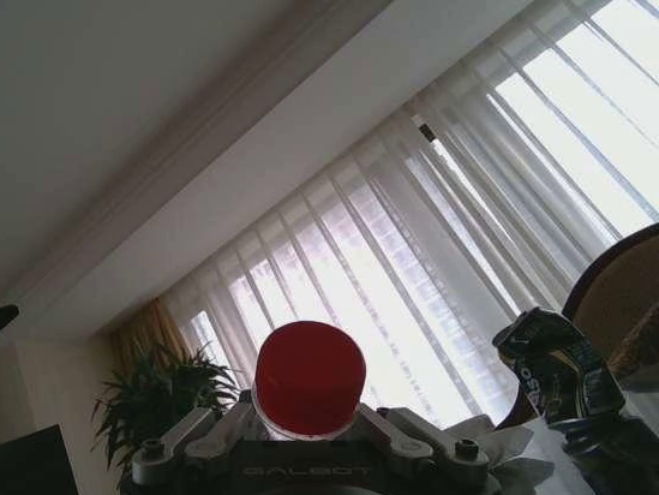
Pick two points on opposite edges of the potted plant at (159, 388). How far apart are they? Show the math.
Actual span ≈ 59.4 cm
Opposite edges: (101, 423), (208, 360)
Span in pixels = √((208 − 101)² + (423 − 360)²) = 124 px
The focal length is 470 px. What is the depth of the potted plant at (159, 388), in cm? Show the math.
Distance from the camera = focal length × actual span / span in pixels = 470 × 59.4 / 124 = 225.1 cm
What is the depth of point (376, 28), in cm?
185.3
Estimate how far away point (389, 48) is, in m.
2.003
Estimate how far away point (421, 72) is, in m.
2.282
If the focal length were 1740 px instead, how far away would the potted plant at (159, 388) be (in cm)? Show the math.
Distance from the camera = focal length × actual span / span in pixels = 1740 × 59.4 / 124 = 833.5 cm
